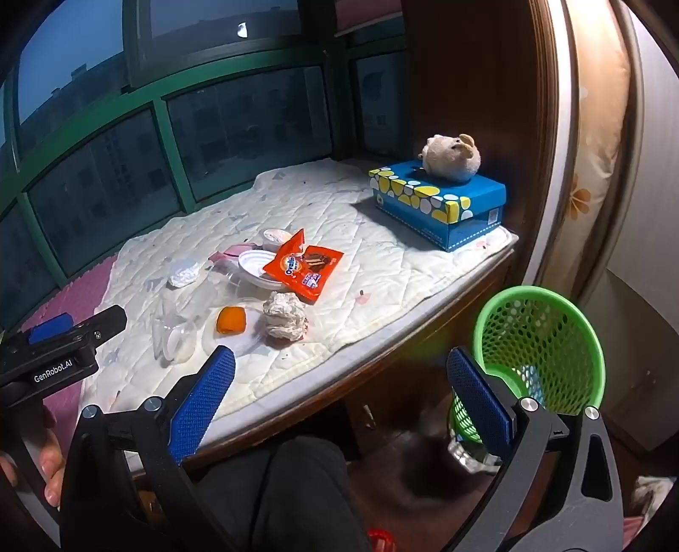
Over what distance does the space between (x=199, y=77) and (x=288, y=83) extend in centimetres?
31.9

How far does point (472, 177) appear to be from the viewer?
0.409 m

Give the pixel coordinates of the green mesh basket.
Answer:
(552,339)

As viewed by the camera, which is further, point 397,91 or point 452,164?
point 397,91

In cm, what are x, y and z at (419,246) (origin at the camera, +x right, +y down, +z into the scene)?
(12.8, -4.6, 41.6)

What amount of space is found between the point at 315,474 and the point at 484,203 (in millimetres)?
470

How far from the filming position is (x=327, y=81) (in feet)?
2.554

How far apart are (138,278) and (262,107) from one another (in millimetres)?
663

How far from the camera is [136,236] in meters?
0.683

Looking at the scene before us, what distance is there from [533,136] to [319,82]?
0.789m

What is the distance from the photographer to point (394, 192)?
441mm

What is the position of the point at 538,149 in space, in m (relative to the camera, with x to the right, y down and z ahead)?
(0.329, -0.209, 0.307)

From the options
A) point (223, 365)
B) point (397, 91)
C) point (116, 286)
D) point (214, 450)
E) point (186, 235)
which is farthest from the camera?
point (397, 91)

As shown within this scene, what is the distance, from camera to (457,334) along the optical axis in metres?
0.454

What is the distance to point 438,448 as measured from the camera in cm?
62.4

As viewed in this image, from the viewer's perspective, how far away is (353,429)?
0.416m

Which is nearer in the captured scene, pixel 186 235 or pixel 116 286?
pixel 116 286

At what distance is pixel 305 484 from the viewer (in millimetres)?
248
